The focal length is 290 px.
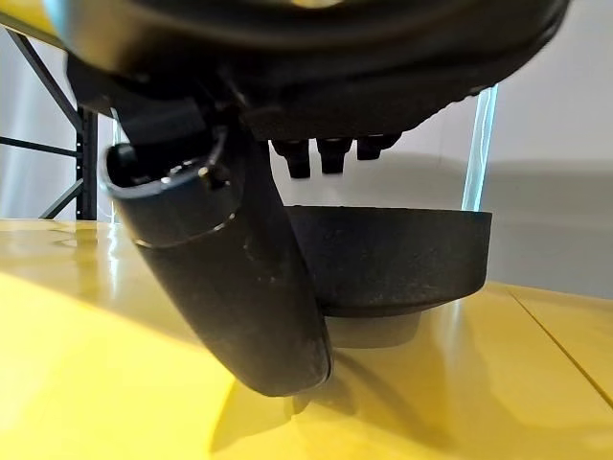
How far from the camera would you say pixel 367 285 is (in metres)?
0.094

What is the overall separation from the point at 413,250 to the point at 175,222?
0.074m

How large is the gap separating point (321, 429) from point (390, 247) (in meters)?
0.072

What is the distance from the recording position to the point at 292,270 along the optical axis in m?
0.069

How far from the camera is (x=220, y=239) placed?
0.179ft

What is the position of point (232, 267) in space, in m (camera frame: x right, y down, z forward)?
(-0.015, 0.006, 0.058)

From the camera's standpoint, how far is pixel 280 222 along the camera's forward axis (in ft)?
0.214

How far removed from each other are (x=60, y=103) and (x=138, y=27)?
81.3cm

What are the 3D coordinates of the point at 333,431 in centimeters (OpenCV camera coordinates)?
(1.0, 7.0, 10.6)

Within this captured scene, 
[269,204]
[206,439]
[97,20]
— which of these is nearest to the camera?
[97,20]

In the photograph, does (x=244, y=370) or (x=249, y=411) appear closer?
(x=244, y=370)

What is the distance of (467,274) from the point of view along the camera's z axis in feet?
0.342

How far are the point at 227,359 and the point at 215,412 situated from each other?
0.055m

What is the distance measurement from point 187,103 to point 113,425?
0.388 ft

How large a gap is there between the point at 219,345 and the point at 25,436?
8.9 centimetres

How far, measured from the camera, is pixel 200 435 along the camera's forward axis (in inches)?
4.01

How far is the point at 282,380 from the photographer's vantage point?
0.080 meters

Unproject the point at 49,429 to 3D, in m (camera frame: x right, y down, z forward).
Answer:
(-0.091, 0.067, 0.101)

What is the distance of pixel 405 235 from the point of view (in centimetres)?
9.6

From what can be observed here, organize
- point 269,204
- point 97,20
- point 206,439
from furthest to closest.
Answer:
1. point 206,439
2. point 269,204
3. point 97,20

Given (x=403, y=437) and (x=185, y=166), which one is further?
(x=403, y=437)

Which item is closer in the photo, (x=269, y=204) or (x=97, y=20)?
(x=97, y=20)

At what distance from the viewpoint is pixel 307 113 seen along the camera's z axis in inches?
2.27
